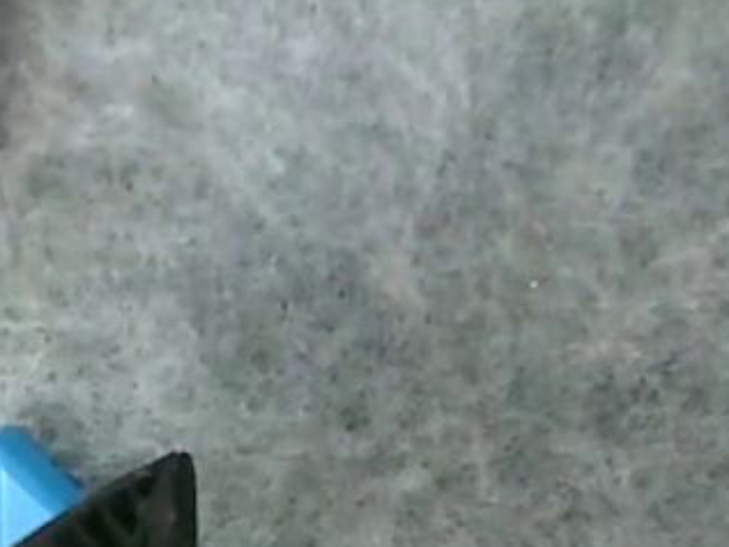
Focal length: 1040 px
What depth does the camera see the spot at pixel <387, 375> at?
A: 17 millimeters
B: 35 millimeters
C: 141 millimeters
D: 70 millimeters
C: 141 millimeters
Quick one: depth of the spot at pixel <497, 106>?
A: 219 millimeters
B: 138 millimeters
B: 138 millimeters
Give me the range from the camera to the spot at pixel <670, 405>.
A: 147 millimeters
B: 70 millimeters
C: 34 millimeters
A: 147 millimeters
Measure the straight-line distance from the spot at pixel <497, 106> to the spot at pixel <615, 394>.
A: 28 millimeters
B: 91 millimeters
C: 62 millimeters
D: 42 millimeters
D: 42 millimeters
